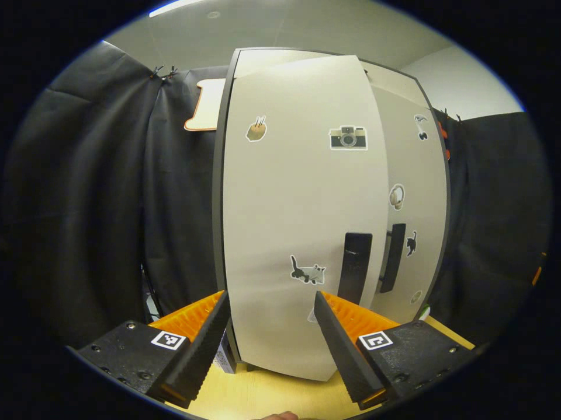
The camera is separated from the point at column 163, row 307 by 633 mm.
The point at column 200, row 120 sits 611 mm from the camera.
Between the point at column 116, row 205 and the point at column 248, row 128, the greater distance from the camera belongs to the point at column 116, row 205.
The point at column 352, row 324 and the point at column 248, row 128 are 317 mm apart.
Out of the point at column 180, row 100 and the point at column 352, row 324, the one further from the camera is the point at column 180, row 100.
The z-distance from the camera to the point at column 208, row 97 is 605 mm.
